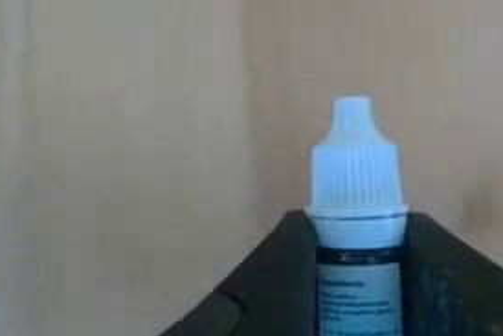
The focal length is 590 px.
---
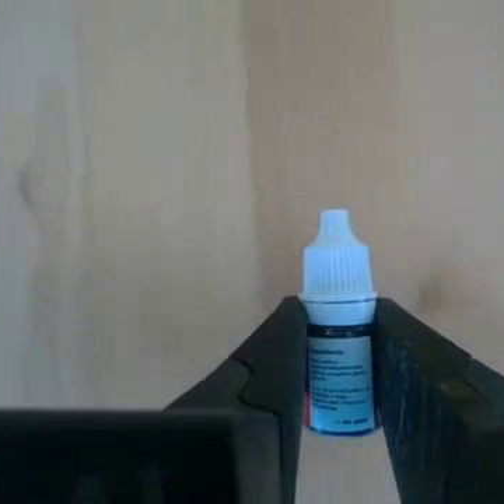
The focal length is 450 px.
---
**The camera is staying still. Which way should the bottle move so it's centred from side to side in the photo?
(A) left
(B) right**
A

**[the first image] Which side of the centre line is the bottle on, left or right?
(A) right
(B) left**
A

